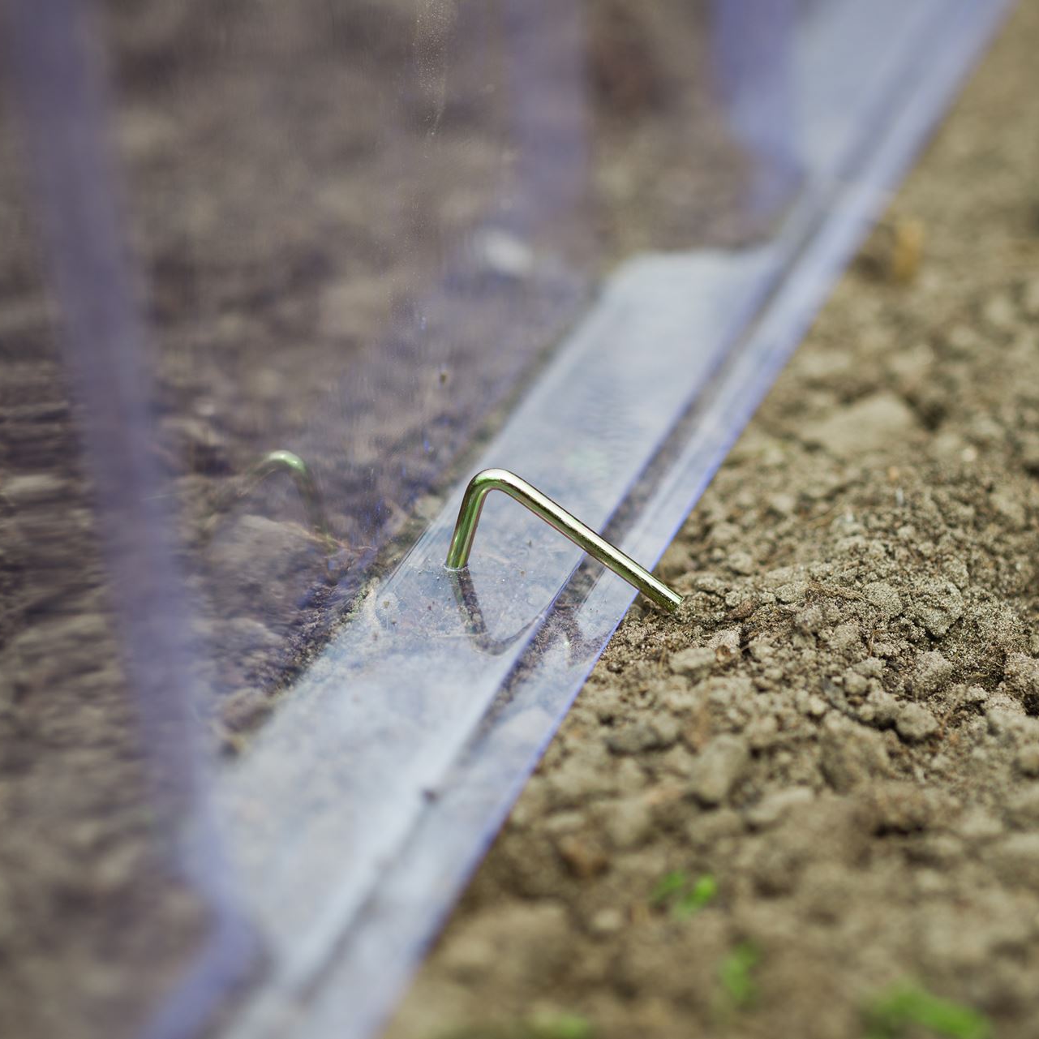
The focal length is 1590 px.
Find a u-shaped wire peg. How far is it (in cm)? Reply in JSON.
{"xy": [557, 525], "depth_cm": 28.1}
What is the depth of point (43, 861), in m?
0.230
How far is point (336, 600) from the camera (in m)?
0.287
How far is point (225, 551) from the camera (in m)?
0.280
